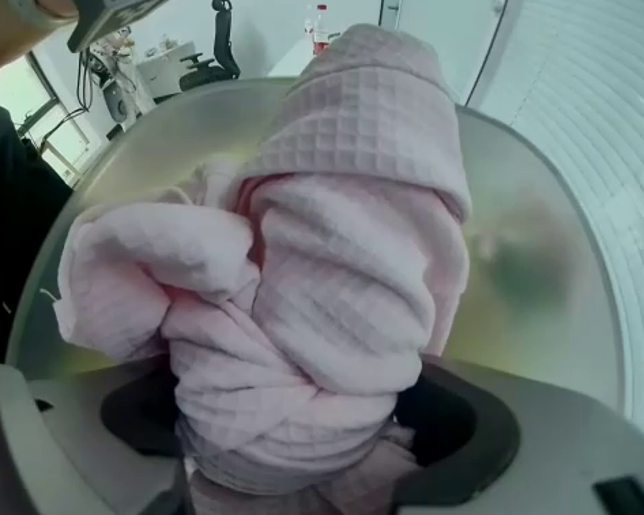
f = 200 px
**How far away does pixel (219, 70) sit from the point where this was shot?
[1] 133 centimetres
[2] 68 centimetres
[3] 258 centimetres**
1

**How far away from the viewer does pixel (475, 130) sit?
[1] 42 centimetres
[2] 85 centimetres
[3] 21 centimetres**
1

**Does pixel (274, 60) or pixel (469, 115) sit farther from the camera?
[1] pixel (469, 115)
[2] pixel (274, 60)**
2

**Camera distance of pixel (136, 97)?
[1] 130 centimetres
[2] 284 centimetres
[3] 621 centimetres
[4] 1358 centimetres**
1

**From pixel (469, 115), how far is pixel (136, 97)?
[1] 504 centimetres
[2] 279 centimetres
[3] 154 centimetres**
2

